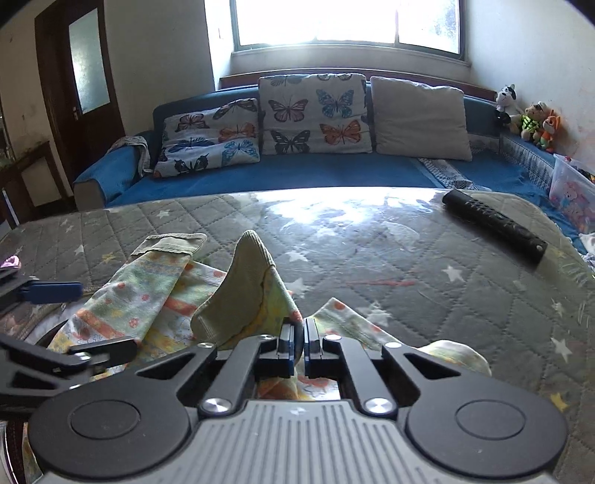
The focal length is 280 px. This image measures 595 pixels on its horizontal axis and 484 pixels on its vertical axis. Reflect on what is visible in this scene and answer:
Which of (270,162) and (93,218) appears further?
(270,162)

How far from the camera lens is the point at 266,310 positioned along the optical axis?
15.7 cm

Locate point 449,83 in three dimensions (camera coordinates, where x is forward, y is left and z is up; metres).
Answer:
(1.565, -1.167, 1.330)

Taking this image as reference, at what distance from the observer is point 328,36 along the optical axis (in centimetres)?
177.3

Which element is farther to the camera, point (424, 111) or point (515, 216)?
point (424, 111)

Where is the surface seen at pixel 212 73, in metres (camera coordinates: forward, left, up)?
(1.419, 0.540, 1.175)

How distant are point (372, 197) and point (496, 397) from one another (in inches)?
13.16

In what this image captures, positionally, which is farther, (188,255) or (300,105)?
(300,105)

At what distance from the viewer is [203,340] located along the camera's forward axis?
0.586 feet

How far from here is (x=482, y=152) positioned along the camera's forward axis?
1377 mm

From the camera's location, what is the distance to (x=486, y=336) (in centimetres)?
18.4

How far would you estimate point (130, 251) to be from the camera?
305mm

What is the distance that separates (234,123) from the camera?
1.40 meters

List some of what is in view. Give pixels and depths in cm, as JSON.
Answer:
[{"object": "black remote control", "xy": [494, 225], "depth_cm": 28.0}, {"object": "blue sofa", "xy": [297, 175], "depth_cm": 119.7}]

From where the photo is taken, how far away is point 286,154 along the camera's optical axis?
4.672 feet

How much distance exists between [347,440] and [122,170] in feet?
5.14

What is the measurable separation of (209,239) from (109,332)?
156mm

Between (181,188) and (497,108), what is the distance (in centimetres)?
198.7
